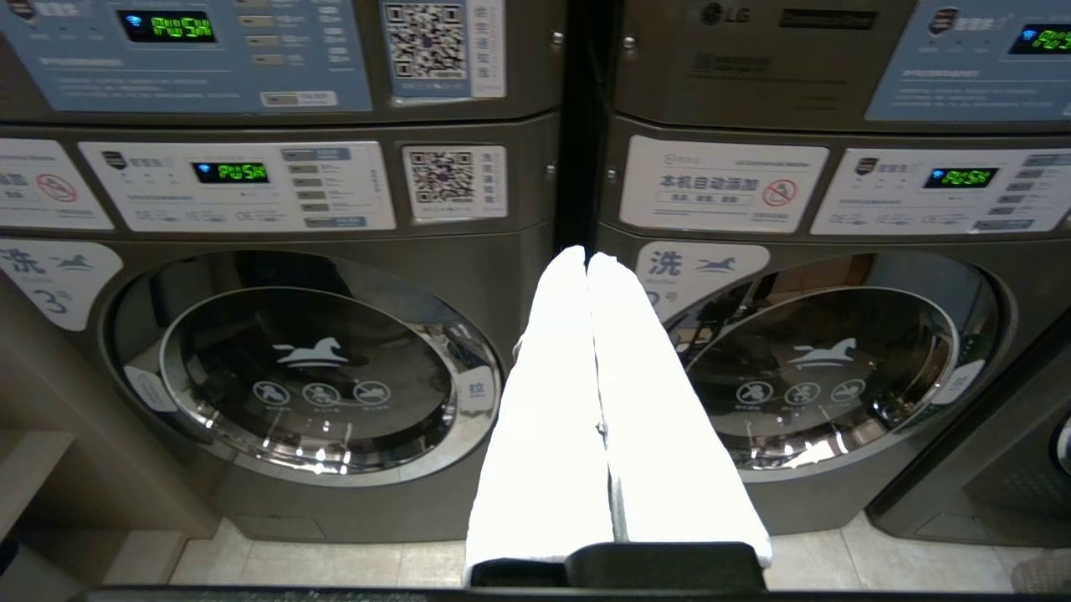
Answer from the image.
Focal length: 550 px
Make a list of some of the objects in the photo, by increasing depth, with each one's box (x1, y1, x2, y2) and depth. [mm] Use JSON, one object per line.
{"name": "gray washing machine", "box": [0, 0, 565, 127], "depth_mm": 455}
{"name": "gray washing machine", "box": [593, 0, 1071, 534], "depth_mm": 595}
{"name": "gray washing machine", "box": [0, 114, 557, 543], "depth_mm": 732}
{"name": "gray washing machine", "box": [868, 316, 1071, 548], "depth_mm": 1014}

